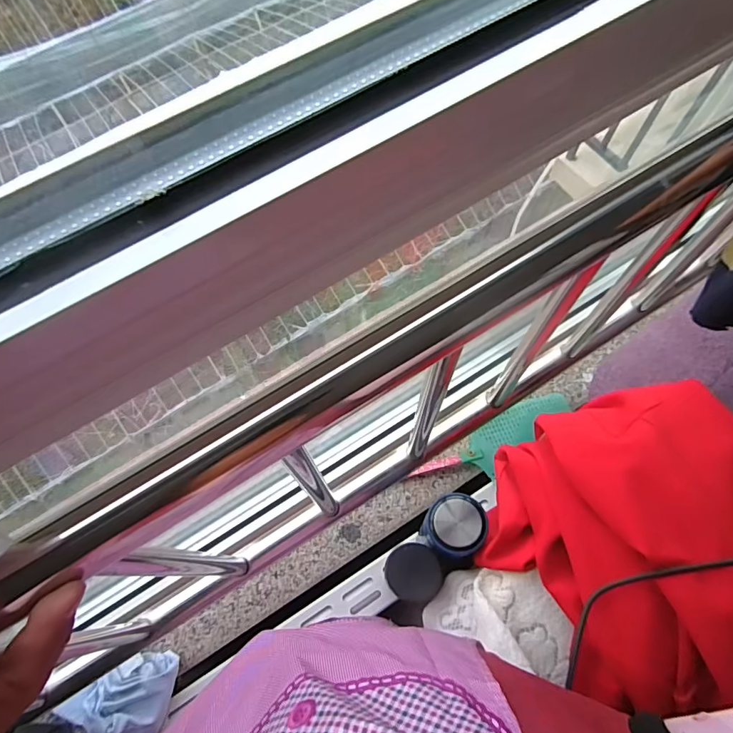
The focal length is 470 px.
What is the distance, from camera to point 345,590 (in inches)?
24.69

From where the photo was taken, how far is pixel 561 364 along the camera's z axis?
66.0 cm

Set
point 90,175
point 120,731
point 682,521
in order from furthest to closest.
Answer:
point 120,731
point 682,521
point 90,175

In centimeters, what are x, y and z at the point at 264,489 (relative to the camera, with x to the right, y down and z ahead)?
(-15.1, 18.5, 67.2)

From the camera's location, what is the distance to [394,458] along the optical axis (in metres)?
0.606

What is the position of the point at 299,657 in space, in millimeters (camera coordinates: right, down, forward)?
(-44, 192, 288)

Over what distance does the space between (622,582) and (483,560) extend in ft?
0.418

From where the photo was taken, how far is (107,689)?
1.808ft

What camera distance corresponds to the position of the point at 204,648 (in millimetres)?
608

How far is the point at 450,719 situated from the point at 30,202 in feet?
1.052

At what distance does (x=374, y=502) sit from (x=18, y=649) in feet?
1.715

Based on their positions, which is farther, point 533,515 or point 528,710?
point 533,515

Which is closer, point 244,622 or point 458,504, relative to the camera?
point 458,504

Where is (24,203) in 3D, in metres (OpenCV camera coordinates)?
(-0.141, -0.066, 0.198)

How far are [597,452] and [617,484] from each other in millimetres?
35

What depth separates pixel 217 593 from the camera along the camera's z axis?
548mm

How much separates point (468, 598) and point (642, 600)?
0.513 feet

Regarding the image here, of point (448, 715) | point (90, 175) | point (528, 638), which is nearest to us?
point (90, 175)

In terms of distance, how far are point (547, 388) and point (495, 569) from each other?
39.0cm

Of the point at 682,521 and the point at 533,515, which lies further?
the point at 533,515

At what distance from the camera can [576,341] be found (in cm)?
64.6

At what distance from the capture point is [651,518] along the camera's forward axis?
39.5 cm

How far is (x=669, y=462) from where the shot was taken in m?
0.410
